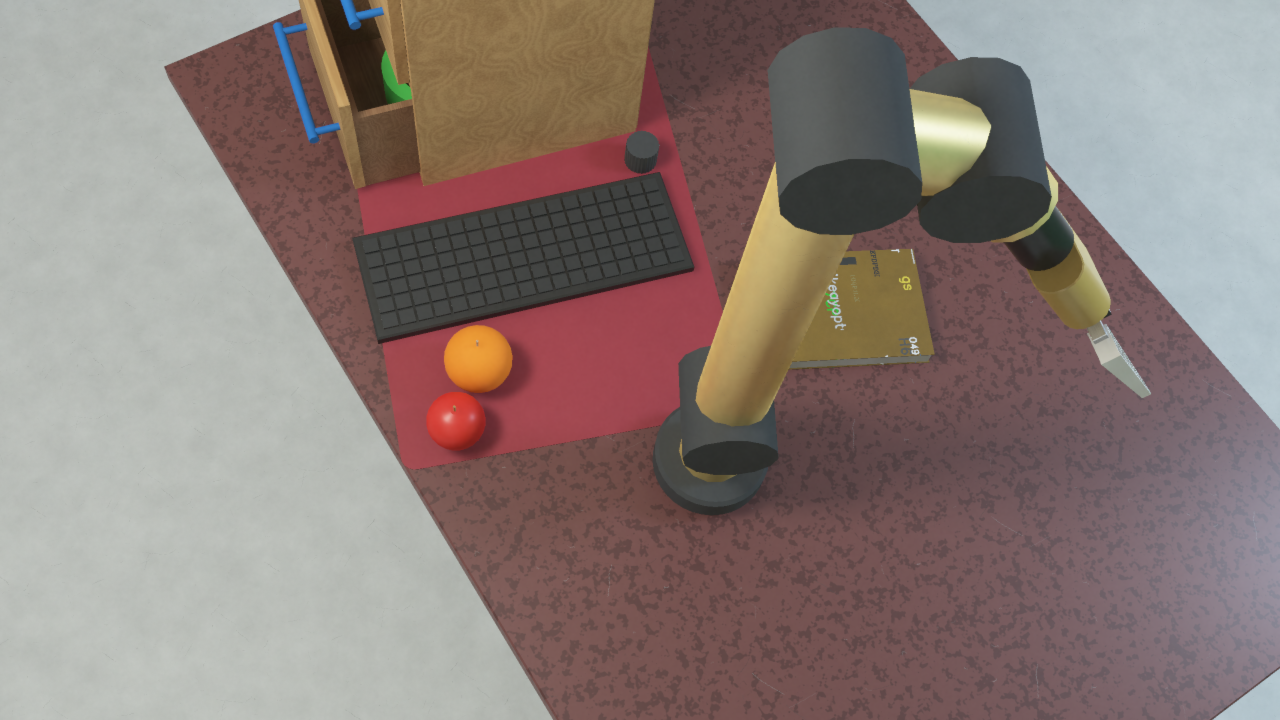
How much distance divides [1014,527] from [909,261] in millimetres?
319

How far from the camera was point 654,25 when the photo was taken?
163.9 centimetres

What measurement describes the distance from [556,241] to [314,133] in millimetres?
285

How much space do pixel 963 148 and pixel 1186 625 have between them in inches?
28.52

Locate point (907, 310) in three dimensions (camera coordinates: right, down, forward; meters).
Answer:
(0.297, -0.055, 1.473)

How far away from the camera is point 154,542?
217.0 cm

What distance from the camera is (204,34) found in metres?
2.60

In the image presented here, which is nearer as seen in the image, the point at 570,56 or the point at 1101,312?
the point at 1101,312

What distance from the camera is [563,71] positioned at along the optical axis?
141.3 cm

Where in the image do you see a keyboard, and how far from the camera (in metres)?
(520, 256), 1.465 metres

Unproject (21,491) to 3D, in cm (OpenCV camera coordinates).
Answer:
(-102.1, 21.7, 218.8)

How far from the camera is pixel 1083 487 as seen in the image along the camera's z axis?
4.668ft

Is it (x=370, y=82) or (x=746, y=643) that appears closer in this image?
(x=746, y=643)

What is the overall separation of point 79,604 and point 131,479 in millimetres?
218

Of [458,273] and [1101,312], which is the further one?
[458,273]

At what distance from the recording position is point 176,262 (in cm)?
238.9

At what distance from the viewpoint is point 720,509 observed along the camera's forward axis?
135.4 centimetres

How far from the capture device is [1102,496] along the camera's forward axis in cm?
142.0
